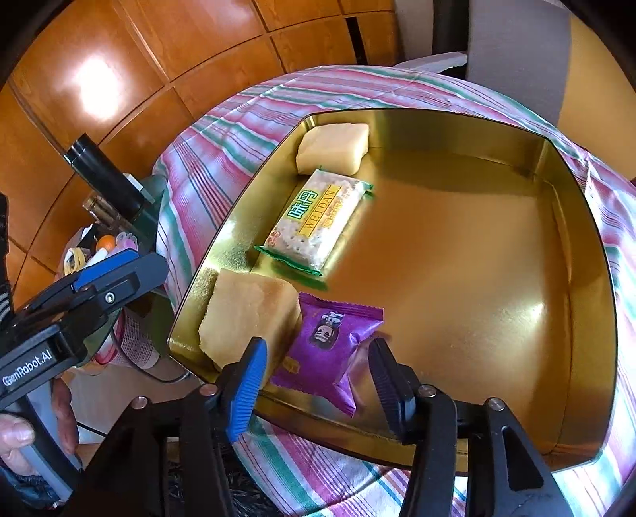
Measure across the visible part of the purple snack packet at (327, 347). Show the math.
Physical span: about 5.6 cm
Endpoints: (313, 395), (342, 302)
Span in pixels = sqrt((342 - 313)^2 + (395 - 302)^2) = 97 px
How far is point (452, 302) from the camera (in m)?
0.148
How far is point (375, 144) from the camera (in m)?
0.237
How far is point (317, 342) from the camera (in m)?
0.127
